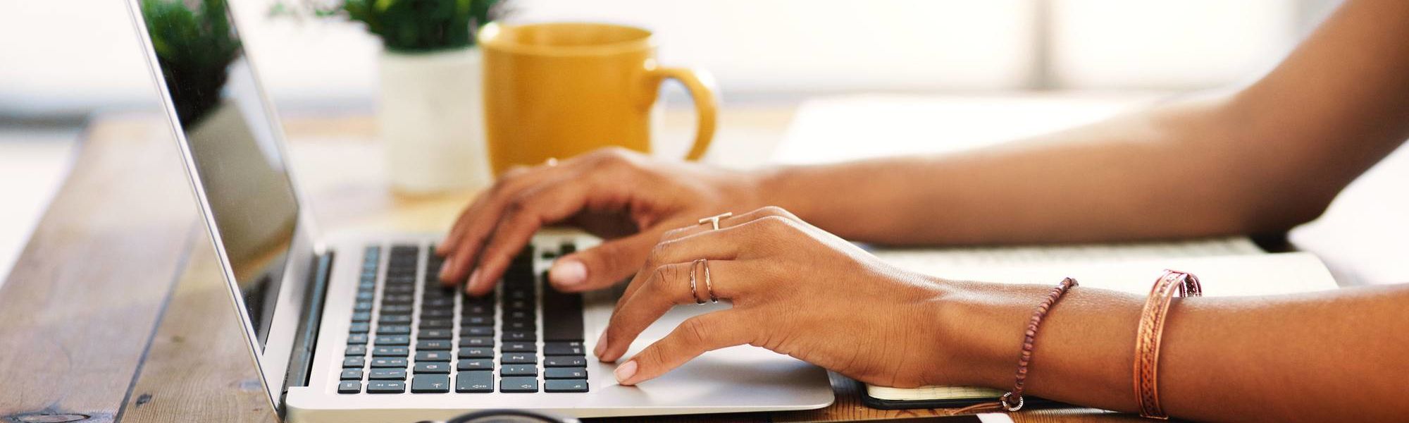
The distance from the camera to the laptop keyboard is 81.3cm.
The camera is separated from the white plant pot by 103.9cm.
The white notebook seen at <1107, 272> sits 82.8cm from the camera.
Measured from the camera, the farther of the yellow mug and point <769, 250> is the yellow mug.
The distance from the camera to point <847, 334> comes out to 74.4cm.
The scene depth at point <439, 2> is 101.3cm.
As the crow flies, the yellow mug seen at <578, 90> to the white notebook seen at <1107, 272> is 30.2cm.
